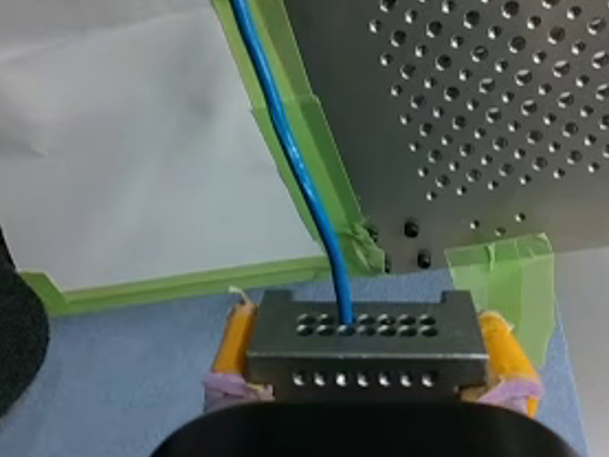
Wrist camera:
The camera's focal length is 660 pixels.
Query: Which one is closer up, the point at 392,157 or the point at 113,343? Answer in a sentence.
Result: Of the point at 392,157 and the point at 113,343, nearest the camera position is the point at 392,157.
Query: Which one is closer up, the point at 220,34 or the point at 229,187? Answer in a sentence.
Result: Of the point at 220,34 and the point at 229,187, nearest the camera position is the point at 220,34.
Query: How distant is the point at 214,42 from the point at 113,343 in inches? Reply in plain English.
Result: Straight-line distance, the point at 113,343 to the point at 214,42: 14.5 inches.
Query: What depth does the camera see the point at 242,148 at in inches? Answer in a sentence.
Result: From the viewpoint of this photo, the point at 242,148 is 17.0 inches away.
Query: What is the true 3D distance from the point at 357,150 to the point at 229,187 in inches? Answer in a sentence.
Result: From the point at 357,150 to the point at 229,187 it is 3.9 inches.
